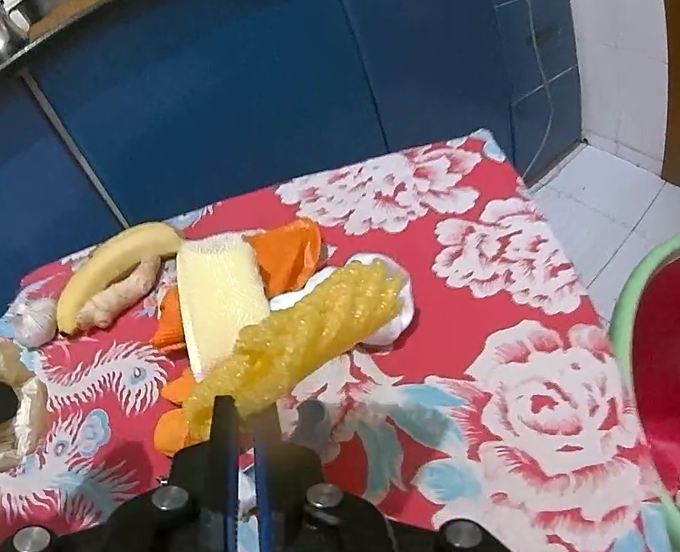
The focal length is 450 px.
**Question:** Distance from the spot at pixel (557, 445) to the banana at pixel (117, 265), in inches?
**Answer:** 14.7

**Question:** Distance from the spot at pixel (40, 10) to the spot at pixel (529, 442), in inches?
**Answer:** 35.8

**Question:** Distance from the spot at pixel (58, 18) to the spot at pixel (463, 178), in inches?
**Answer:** 19.1

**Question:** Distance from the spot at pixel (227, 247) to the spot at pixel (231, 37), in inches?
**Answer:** 17.1

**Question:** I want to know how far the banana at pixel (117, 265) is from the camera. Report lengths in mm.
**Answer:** 373

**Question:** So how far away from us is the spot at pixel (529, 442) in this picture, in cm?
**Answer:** 19.2

